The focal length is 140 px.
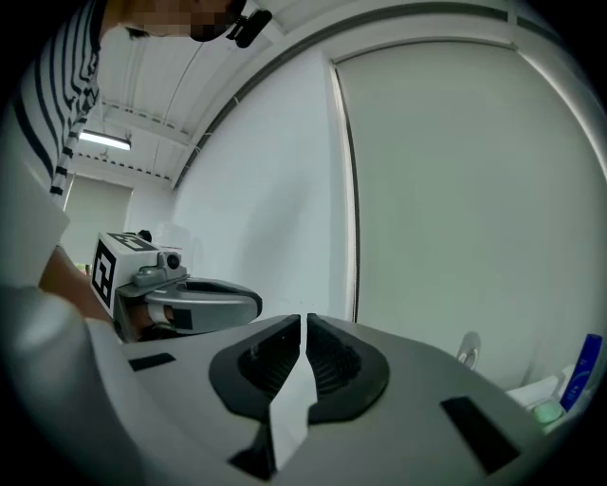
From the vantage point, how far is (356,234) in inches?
16.99

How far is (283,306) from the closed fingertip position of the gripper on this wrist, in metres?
0.286

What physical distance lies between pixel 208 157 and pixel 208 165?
19.4 cm

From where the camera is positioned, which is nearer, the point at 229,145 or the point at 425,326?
the point at 425,326

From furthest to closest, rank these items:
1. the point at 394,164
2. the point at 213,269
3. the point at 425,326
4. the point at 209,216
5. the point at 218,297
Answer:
1. the point at 209,216
2. the point at 213,269
3. the point at 394,164
4. the point at 425,326
5. the point at 218,297

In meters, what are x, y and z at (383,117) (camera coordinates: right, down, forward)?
(0.314, -0.497, 0.422)

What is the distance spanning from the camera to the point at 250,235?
1.589 ft

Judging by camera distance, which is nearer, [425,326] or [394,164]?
[425,326]

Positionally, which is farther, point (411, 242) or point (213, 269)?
point (213, 269)

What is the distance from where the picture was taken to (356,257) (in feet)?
1.380

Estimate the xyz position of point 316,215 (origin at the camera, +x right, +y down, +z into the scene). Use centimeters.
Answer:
(2.7, -6.2, 34.3)

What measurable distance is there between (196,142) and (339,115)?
74.93 inches

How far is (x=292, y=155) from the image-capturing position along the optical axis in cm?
42.5

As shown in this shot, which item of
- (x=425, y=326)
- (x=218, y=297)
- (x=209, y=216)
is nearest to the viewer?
(x=218, y=297)

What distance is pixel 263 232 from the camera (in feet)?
1.470

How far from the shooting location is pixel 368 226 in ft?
1.365

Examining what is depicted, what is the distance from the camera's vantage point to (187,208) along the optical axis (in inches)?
47.82

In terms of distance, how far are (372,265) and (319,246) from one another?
0.186m

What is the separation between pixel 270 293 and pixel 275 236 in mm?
166

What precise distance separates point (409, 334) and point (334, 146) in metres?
0.584

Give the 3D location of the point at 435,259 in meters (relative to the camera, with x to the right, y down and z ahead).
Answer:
(0.345, 0.048, 0.299)

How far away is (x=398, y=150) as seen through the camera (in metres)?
0.385

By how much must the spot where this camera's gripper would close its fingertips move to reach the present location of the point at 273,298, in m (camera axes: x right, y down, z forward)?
(-0.082, 0.109, 0.278)

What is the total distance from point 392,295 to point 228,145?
1233 millimetres

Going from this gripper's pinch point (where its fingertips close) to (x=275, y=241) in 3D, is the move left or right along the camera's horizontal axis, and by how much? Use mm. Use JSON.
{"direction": "left", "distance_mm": 79}

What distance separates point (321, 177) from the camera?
1.150 feet

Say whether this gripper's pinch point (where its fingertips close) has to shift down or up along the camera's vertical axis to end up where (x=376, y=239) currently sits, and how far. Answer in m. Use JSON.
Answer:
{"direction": "up", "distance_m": 0.058}
